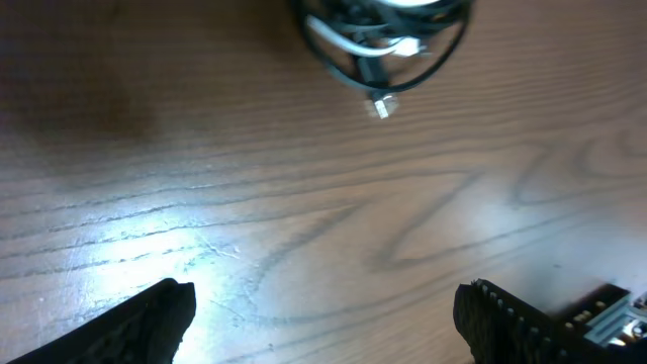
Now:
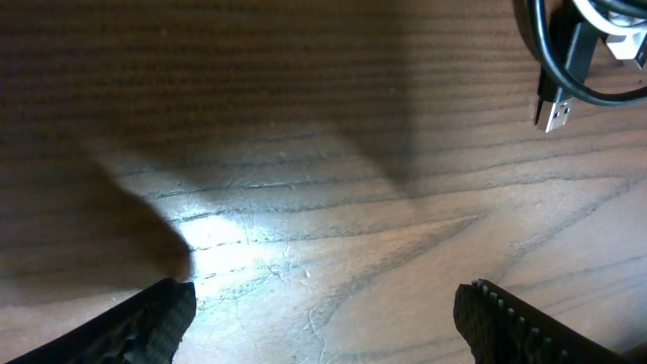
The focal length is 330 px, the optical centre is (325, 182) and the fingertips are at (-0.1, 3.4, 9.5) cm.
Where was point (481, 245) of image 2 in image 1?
[367, 227]
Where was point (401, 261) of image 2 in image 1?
[306, 240]
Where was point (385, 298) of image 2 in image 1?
[299, 270]
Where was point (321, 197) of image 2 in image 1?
[238, 194]
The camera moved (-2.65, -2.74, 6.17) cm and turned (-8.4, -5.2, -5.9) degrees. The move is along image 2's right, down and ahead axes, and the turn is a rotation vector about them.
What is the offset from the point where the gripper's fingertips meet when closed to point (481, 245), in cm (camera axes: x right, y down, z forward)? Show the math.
Match in image 1: (367, 227)
Lens distortion: small
Corrected for the turn = (367, 227) rotated by (8.4, 5.2, 5.9) degrees = (395, 184)
Parallax in x = 395 - 481 = -86 px
Pixels from centre = 395 - 325 = 70 px
Depth = (focal length * move right - pixels from centre * move ahead) / parallax = (330 * (-2.65) - 70 * 6.17) / (-86) = (-874.5 - 431.9) / (-86) = -1306.4 / (-86) = 15.2 cm
Right of the camera = (x - centre x) * depth / focal length = (481 - 325) * 15.2 / 330 = 7.2 cm
Down from the camera = (y - centre y) * depth / focal length = (245 - 182) * 15.2 / 330 = 2.9 cm
From the fingertips = (right, down, depth) - fingertips = (7.2, 2.9, 15.2) - (-0.1, 3.4, 9.5) = (7.3, -0.5, 5.7) cm
Would the fingertips close on that exact spot? no
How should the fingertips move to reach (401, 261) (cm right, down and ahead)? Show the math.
Match in image 1: (306, 240)
Lens distortion: small
Corrected for the turn = (306, 240) rotated by (8.4, 5.2, 5.9) degrees = (333, 190)
Parallax in y = 190 - 261 = -71 px
Pixels from centre = 190 - 182 = 8 px
Depth = (focal length * move down - pixels from centre * move ahead) / parallax = (330 * (-2.74) - 8 * 6.17) / (-71) = (-904.2 - 49.36) / (-71) = -953.56 / (-71) = 13.4 cm
Right of the camera = (x - centre x) * depth / focal length = (401 - 325) * 13.4 / 330 = 3.1 cm
Down from the camera = (y - centre y) * depth / focal length = (261 - 182) * 13.4 / 330 = 3.2 cm
From the fingertips = (right, down, depth) - fingertips = (3.1, 3.2, 13.4) - (-0.1, 3.4, 9.5) = (3.2, -0.2, 3.9) cm
Would the fingertips close on that exact spot? no
